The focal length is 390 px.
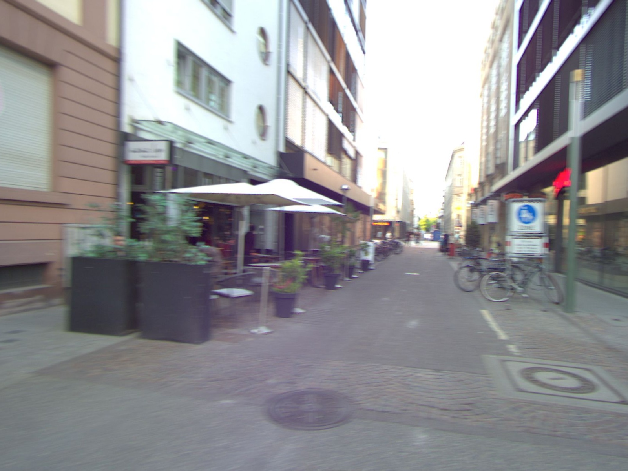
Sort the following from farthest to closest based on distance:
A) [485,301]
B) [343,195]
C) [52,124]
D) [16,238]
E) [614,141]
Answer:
1. [343,195]
2. [614,141]
3. [485,301]
4. [52,124]
5. [16,238]

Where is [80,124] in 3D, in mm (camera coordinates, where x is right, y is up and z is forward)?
(-4354, 1997, 7603)

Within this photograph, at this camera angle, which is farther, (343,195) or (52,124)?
(343,195)

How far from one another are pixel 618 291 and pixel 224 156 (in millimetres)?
11598

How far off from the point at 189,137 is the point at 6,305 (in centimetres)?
576

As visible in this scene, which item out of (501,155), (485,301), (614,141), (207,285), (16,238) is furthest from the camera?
(501,155)

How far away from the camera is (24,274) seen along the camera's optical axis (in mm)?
6824

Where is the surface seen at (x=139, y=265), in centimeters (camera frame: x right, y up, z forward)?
(-237, -40, 545)

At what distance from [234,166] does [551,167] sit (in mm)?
11838

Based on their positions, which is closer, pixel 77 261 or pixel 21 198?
pixel 77 261

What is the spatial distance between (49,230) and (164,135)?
3.77 m

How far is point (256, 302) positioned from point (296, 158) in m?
9.54

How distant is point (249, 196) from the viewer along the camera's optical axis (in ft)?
31.4

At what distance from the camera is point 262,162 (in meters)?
15.4

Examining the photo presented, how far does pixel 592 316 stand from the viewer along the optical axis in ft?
21.3

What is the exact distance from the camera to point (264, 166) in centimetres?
1549

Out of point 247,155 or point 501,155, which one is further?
point 501,155

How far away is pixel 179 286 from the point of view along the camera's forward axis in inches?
199

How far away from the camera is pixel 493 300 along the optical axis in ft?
26.1

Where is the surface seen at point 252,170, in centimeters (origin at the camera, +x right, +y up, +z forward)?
(-226, 229, 1453)

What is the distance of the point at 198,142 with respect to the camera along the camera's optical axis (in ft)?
37.0

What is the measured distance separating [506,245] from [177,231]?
598 centimetres

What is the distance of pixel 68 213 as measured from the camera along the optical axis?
7357 millimetres
